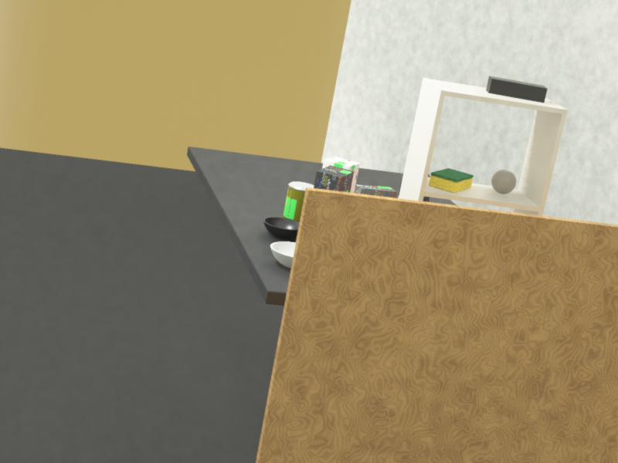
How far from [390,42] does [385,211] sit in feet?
18.067

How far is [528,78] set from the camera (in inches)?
262.14

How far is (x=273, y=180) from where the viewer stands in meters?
3.547

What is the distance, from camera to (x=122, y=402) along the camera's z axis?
4054 millimetres

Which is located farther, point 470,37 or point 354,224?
point 470,37

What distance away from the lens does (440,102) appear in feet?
8.537

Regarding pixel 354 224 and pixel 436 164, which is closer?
pixel 354 224

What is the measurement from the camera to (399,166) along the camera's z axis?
7617 mm

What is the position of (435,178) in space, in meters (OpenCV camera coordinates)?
(0.282, -0.118, 2.706)

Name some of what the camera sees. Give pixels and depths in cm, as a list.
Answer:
- ball [504,181]: 274.4 cm
- bowl [282,227]: 301.9 cm

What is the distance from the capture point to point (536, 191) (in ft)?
8.993

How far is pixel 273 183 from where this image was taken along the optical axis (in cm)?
351.1

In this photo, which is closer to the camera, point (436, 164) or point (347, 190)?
point (347, 190)

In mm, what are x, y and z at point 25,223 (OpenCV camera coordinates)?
(-1356, -39, 5788)

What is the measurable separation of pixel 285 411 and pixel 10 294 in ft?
8.810

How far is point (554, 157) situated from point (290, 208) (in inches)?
27.72

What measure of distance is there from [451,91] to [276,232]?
592 millimetres

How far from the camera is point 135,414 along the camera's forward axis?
3.980 meters
